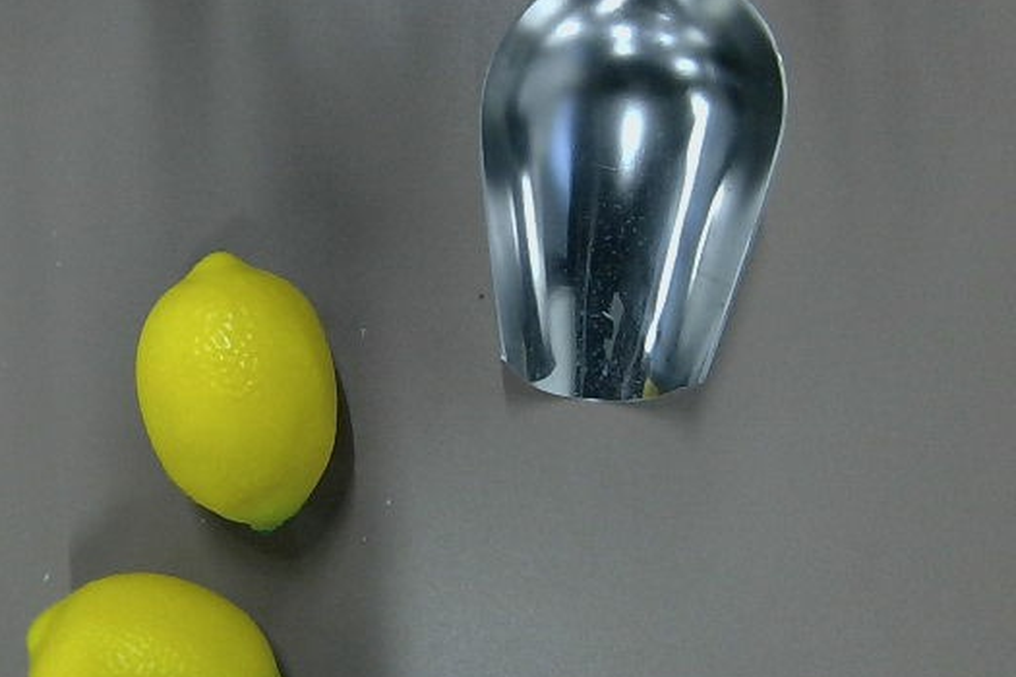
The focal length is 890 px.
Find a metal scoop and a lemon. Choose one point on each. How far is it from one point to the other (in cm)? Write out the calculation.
Metal scoop: pixel (635, 86), depth ≈ 28.7 cm
Lemon: pixel (235, 376), depth ≈ 27.6 cm
Difference across the image ≈ 15.6 cm
Depth difference = 28.7 − 27.6 = 1.1 cm
Total distance = √(difference across the image² + depth difference²) = √(15.6² + 1.1²) = 15.6 cm
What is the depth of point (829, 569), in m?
0.319
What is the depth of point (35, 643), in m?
0.298
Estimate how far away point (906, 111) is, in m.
0.320
